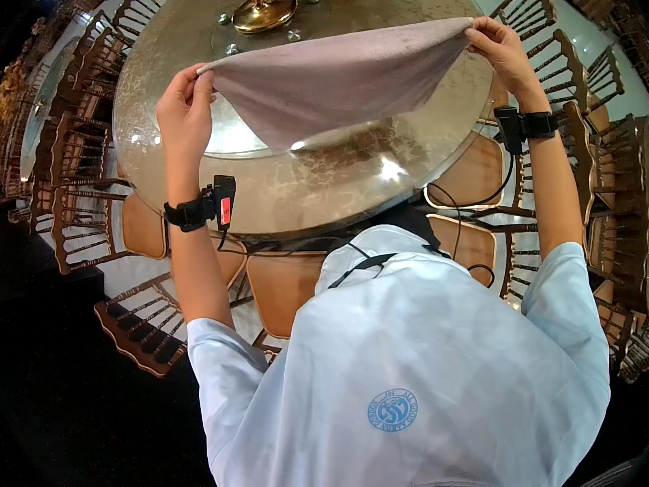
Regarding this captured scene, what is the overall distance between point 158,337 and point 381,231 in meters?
0.803

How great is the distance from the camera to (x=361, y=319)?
0.294 metres

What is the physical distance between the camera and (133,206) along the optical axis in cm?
93.4

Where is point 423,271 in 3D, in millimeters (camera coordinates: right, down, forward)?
(138, 40, 330)

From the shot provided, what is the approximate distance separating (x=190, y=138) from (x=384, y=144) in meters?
0.487

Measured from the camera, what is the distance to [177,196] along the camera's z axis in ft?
0.796

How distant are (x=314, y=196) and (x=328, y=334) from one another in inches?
15.75

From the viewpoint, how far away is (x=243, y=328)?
4.361 feet

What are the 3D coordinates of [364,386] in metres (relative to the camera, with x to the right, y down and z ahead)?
(0.039, 0.145, 0.222)

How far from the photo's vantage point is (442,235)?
2.735ft

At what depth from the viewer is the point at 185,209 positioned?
0.252 meters

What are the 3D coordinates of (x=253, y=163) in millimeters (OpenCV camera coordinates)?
(-194, -214, 634)

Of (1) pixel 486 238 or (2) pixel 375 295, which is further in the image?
(1) pixel 486 238

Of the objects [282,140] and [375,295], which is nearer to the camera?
[375,295]

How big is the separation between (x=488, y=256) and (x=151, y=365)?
51.19 inches

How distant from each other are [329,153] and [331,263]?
277mm

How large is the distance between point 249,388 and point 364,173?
524mm

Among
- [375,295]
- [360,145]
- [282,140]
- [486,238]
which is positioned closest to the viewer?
[375,295]

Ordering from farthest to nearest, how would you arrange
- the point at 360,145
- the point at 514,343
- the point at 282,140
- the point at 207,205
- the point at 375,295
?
the point at 360,145, the point at 282,140, the point at 375,295, the point at 207,205, the point at 514,343

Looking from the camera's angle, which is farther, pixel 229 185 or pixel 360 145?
pixel 360 145

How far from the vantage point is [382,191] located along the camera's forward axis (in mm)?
590

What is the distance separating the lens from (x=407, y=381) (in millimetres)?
206

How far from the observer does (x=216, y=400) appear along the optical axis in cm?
22.2
